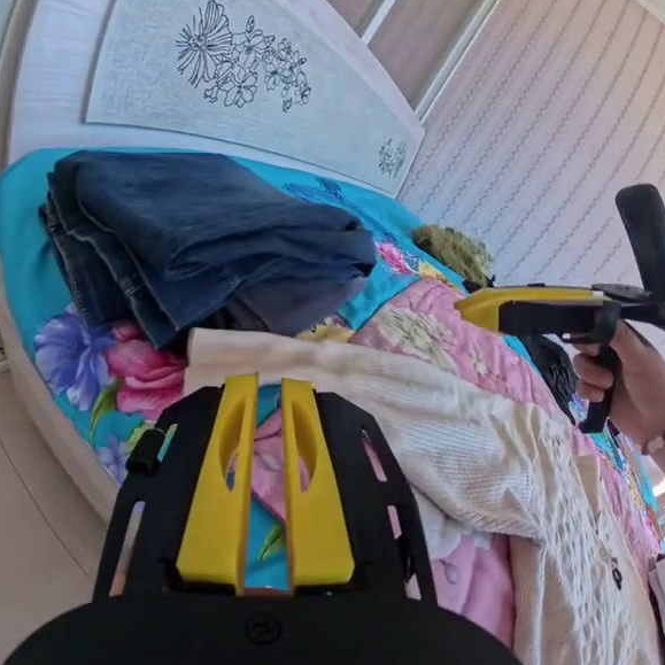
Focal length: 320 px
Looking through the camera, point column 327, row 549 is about 60 mm away.
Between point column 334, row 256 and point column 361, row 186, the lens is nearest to point column 334, row 256.
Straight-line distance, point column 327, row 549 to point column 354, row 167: 1583 mm.
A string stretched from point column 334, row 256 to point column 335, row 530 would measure 327 mm.
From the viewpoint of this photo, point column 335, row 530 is 64 mm away.
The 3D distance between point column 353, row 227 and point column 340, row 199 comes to 874 mm.
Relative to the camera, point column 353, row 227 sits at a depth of 363 mm.
